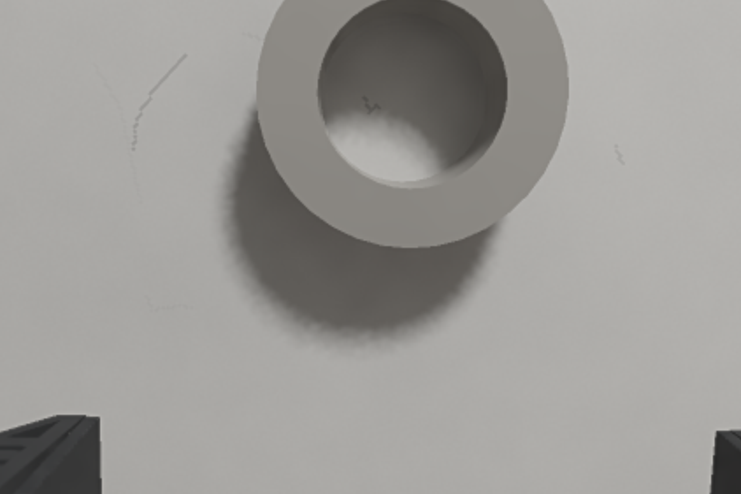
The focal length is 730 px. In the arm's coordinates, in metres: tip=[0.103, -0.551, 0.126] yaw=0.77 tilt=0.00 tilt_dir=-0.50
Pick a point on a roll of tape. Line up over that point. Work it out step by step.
Roll of tape: pixel (501, 50)
Spot straight below the gripper: (390, 381)
Gap right in the picture ~ 0.015 m
Gap up in the picture ~ 0.065 m
Picture right, in the arm's axes = (cos(yaw), sin(yaw)) = (cos(0.77), sin(0.77)) = (0.718, 0.696)
Picture up, in the arm's axes = (-sin(yaw), cos(yaw)) = (-0.696, 0.718)
Move = gap right * picture right + gap up * picture up = 0.015 * (0.718, 0.696) + 0.065 * (-0.696, 0.718) = (-0.034, 0.057) m
New position = tip + move = (0.103, -0.551) + (-0.034, 0.057) = (0.069, -0.494) m
Length of the move = sqrt((-0.034)**2 + 0.057**2) = 0.066 m
Lined up to begin with (within 0.02 m)? 0.066 >= 0.02, so no
